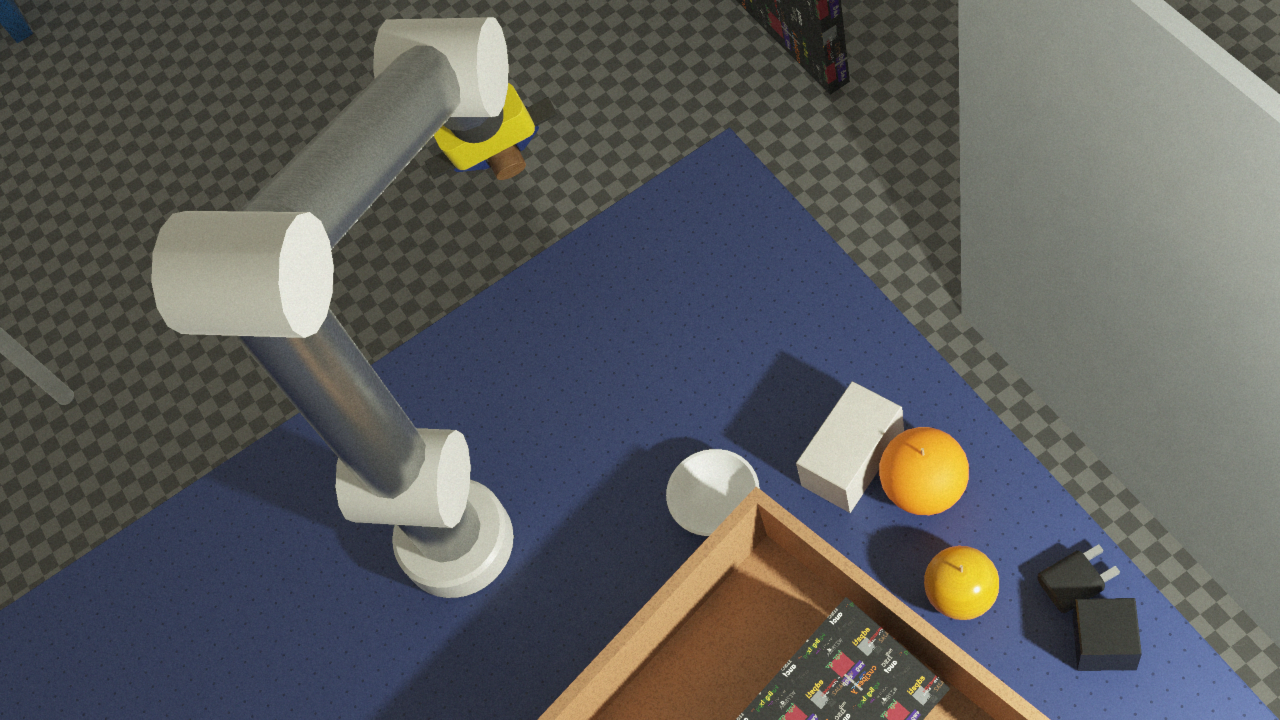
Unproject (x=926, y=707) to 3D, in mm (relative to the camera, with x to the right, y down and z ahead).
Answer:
(218, 265, 1170)

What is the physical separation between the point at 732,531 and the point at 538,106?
0.436 metres

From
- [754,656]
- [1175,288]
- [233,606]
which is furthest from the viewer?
[1175,288]

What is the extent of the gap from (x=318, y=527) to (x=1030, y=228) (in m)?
0.916

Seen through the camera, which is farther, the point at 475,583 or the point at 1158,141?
the point at 1158,141

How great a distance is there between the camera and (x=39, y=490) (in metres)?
2.379

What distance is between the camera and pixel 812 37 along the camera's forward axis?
2361 mm

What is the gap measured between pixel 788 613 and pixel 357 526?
40.7 centimetres

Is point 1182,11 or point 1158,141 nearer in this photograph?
point 1158,141

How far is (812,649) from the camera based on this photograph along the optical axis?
3.901 ft

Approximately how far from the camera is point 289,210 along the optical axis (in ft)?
3.242

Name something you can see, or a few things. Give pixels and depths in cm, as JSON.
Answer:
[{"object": "bowl", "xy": [708, 489], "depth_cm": 135.7}, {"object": "plug", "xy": [1074, 579], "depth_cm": 124.2}]

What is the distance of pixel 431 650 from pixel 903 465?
1.439ft

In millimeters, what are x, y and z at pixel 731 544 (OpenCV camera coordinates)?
(76, 153, 1277)

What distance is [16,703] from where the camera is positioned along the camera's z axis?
4.562 ft

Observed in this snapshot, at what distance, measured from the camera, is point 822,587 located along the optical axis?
4.253 ft

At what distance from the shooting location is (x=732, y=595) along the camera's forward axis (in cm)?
130.8

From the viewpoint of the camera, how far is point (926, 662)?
124.5 centimetres
